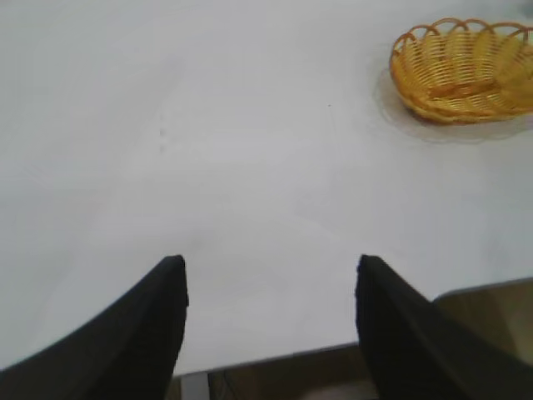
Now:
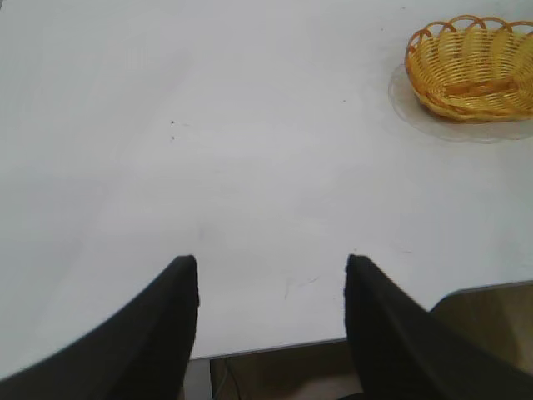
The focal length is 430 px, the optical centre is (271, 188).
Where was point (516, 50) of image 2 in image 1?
[498, 51]
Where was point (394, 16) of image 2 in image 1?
[377, 20]
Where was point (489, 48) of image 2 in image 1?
[472, 50]
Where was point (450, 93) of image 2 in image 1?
[435, 96]
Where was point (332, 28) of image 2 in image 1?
[317, 34]
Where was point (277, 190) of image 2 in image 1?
[267, 197]
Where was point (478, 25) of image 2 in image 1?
[461, 27]
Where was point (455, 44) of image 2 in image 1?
[438, 47]
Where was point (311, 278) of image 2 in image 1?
[303, 285]
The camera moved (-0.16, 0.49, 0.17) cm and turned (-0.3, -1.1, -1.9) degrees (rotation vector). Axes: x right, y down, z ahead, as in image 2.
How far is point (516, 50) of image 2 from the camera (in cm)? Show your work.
In image 1: (498, 51)
Lens distortion: small
Without the rotation = (498, 51) rotated by (0.3, 1.1, 1.9) degrees = (514, 55)
Shift in y = 55 - 50 = 5 px, too small to triangulate
Estimated depth ≈ 43.6 cm
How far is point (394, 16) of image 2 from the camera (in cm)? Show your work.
In image 1: (377, 20)
Lens distortion: small
Without the rotation = (377, 20) rotated by (0.3, 1.1, 1.9) degrees = (392, 20)
Shift in y = 20 - 16 = 4 px, too small to triangulate
Estimated depth ≈ 48.9 cm
